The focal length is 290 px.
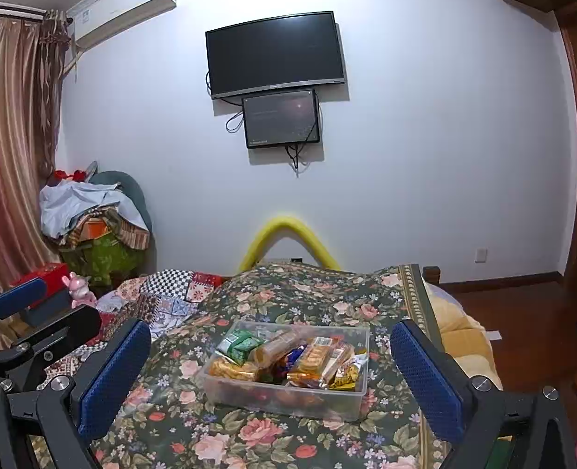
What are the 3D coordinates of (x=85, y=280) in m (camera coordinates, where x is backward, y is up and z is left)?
(-0.944, -0.180, 0.818)

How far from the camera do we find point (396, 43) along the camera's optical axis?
1251 millimetres

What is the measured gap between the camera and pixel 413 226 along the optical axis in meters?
1.555

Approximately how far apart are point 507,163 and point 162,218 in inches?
87.71

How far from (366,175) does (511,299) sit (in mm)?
1289

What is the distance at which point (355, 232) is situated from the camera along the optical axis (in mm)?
1615

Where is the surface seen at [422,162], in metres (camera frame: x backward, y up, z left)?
(-1.440, 0.397, -0.744)

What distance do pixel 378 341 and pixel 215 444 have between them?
360mm

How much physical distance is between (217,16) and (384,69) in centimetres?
102.0

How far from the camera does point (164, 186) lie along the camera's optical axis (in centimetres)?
168.5

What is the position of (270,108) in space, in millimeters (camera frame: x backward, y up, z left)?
(-1391, 656, 88)

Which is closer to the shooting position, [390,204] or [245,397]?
[245,397]

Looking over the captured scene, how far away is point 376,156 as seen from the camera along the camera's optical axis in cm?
147.3

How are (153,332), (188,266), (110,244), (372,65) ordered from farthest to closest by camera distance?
(188,266) → (110,244) → (372,65) → (153,332)

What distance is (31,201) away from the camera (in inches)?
50.31

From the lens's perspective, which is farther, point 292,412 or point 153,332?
point 153,332

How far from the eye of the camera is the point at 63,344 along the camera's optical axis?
9.3cm

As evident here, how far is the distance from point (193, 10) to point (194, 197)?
1.233 m

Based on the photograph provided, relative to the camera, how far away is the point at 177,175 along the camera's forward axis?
1.652 meters

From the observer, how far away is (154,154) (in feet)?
5.355

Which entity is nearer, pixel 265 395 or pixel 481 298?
pixel 265 395

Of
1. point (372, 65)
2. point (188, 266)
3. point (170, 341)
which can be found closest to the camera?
point (170, 341)

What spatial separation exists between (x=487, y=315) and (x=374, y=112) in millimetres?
1334
